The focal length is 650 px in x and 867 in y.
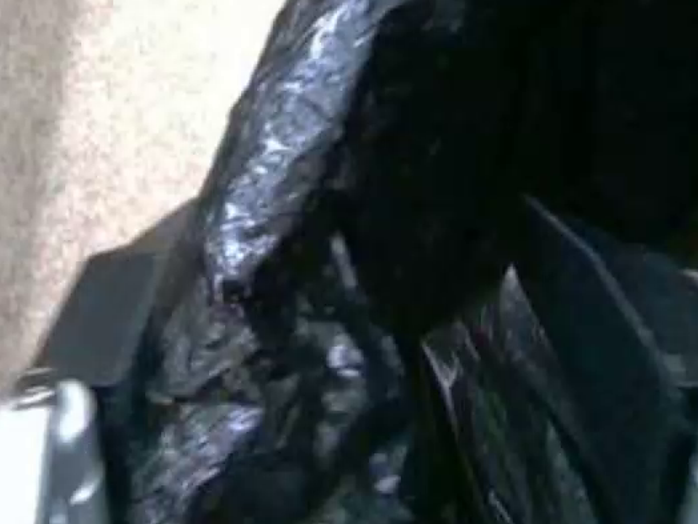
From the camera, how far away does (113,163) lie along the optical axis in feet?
1.29

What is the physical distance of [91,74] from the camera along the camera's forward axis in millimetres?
405

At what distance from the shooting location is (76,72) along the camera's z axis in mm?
405

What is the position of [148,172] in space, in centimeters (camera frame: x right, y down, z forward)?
(-12.3, -4.1, 39.1)

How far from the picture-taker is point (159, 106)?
0.40 m

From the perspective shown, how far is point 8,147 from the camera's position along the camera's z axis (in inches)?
15.55

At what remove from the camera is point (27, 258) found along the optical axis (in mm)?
381

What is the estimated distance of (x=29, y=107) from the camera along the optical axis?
1.314ft

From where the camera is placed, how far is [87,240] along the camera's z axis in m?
0.38

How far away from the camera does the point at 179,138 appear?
1.294ft

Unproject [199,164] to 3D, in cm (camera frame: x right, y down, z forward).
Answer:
(-9.1, -4.4, 39.1)

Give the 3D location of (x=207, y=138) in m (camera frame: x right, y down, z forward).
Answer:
(-0.087, -0.057, 0.393)
